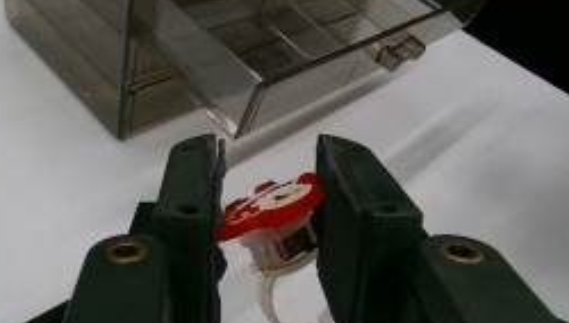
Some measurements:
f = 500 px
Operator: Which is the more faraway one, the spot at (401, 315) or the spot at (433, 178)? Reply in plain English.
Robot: I'd go with the spot at (433, 178).
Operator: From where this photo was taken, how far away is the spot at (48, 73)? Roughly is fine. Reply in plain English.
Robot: 30 cm, roughly.
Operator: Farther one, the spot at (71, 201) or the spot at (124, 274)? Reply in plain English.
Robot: The spot at (71, 201) is the farther one.
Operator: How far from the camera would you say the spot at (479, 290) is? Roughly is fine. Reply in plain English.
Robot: The spot at (479, 290) sits about 7 cm away.
